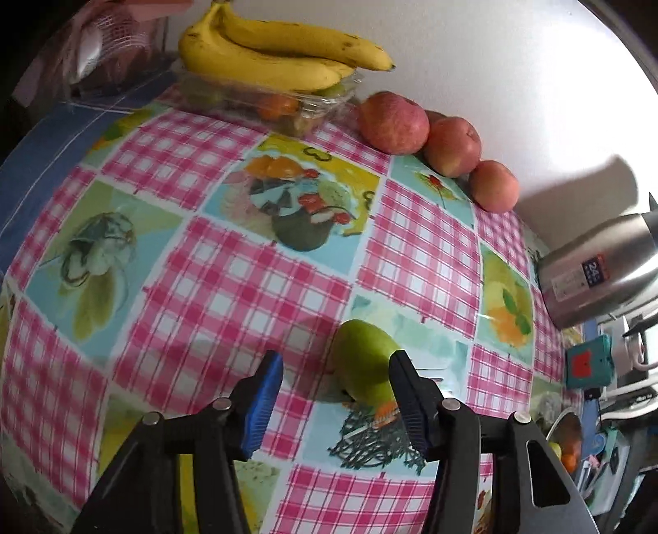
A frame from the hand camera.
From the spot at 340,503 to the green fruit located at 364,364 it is 10.2 cm.
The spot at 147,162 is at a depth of 14.9 cm.
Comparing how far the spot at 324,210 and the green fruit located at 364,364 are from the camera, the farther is the spot at 324,210.
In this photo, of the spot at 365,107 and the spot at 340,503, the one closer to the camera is the spot at 340,503.
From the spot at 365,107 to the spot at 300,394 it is 26.6 cm.
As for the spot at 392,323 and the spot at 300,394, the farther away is the spot at 392,323.
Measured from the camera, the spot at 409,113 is 20.0 cm away.
